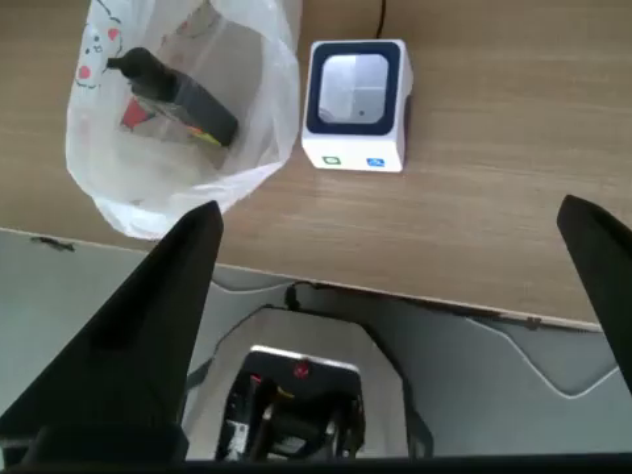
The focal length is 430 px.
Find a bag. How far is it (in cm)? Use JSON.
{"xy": [178, 119], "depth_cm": 43.4}
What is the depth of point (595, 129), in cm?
40.3
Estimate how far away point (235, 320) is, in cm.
120.7
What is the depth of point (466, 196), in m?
0.417
